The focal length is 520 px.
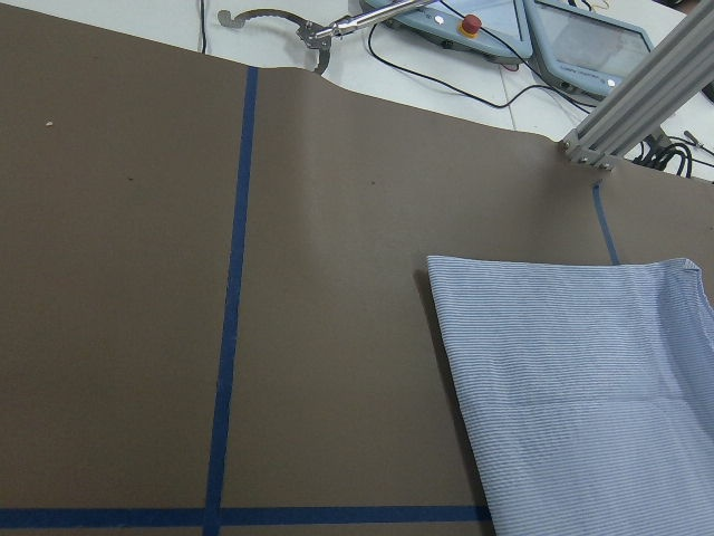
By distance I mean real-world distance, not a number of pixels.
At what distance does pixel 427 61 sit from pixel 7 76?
569 mm

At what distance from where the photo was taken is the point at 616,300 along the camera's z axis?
0.518 meters

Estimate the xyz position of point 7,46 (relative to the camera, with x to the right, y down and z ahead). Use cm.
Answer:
(-28.6, -18.3, 42.0)

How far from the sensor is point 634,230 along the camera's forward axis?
1.940 feet

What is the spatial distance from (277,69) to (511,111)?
435 millimetres

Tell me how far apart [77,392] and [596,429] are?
393 mm

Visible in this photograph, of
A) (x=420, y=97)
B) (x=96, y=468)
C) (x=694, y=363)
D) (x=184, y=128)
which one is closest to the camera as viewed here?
(x=96, y=468)

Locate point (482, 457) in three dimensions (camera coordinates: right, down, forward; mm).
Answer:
(93, 139, 387)

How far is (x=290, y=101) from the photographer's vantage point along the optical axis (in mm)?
501

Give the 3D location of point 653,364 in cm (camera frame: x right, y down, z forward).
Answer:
(28.1, 8.9, 49.3)

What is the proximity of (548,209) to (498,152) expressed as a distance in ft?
0.273

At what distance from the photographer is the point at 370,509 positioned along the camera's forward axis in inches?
13.57

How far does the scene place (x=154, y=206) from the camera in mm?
397

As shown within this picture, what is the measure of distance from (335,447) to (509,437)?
5.52 inches

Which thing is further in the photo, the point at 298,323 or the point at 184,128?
the point at 184,128

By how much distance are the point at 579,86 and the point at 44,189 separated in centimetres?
80.9

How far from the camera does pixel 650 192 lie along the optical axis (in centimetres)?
64.0

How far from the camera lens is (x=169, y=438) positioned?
32.4 cm

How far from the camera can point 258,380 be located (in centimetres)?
36.0

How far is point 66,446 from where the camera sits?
30.3 cm

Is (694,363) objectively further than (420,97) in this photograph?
No

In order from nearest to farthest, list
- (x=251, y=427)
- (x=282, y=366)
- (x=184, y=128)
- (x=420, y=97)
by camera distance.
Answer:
(x=251, y=427)
(x=282, y=366)
(x=184, y=128)
(x=420, y=97)

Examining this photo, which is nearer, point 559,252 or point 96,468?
point 96,468
